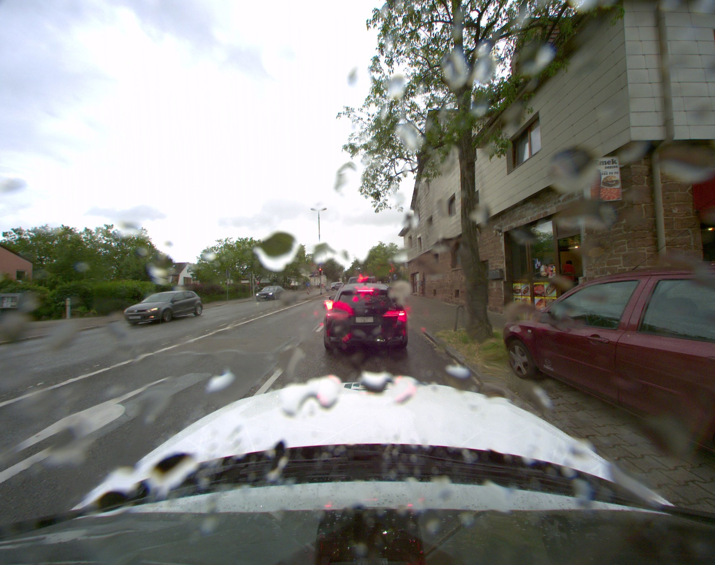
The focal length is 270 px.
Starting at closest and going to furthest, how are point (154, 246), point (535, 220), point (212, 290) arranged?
point (535, 220) → point (212, 290) → point (154, 246)

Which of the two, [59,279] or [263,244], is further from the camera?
[263,244]

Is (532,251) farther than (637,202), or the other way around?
(532,251)

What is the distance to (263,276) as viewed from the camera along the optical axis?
189 feet

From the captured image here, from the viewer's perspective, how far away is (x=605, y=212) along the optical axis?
5.84 meters

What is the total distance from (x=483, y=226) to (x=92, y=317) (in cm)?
2213

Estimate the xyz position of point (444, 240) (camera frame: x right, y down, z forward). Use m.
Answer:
(4.69, -2.28, 15.36)

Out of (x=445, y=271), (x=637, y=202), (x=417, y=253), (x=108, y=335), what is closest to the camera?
(x=637, y=202)

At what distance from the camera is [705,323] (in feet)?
6.29

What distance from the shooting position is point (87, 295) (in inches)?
667

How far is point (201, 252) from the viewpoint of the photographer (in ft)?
176

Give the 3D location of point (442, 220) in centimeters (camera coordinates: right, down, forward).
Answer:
(467, -349, 1566)

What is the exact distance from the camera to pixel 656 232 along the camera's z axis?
5.17 m

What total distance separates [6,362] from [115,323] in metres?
7.97

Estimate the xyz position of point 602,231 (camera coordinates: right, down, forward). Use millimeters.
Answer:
(5293, -1072, 5901)

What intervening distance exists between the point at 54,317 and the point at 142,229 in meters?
49.3

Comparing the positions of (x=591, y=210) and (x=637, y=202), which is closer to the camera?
(x=637, y=202)

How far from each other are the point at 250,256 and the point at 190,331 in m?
48.3

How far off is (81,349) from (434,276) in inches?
666

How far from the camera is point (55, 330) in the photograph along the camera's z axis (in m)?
11.1

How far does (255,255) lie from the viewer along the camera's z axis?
5562 cm

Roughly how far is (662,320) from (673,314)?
0.10 meters

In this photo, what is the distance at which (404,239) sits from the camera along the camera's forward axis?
1077 inches
